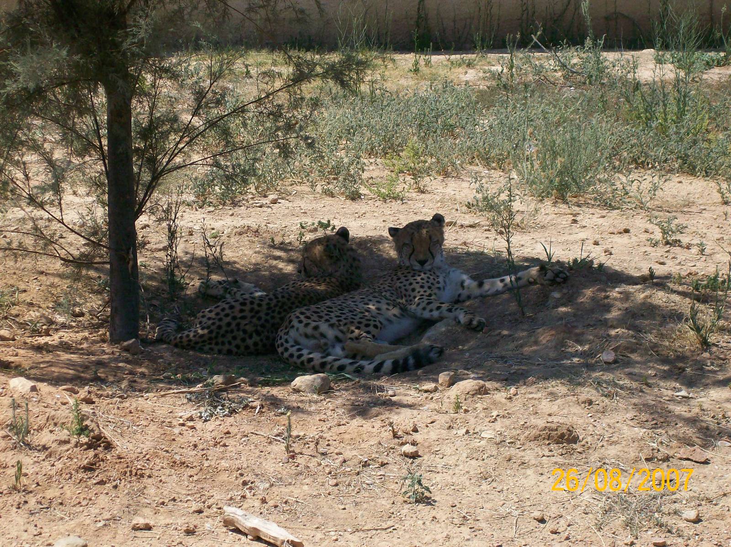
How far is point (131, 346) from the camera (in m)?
7.549
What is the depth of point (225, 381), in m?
7.155
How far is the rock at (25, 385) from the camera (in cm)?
709.7
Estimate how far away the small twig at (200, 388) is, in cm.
709.2
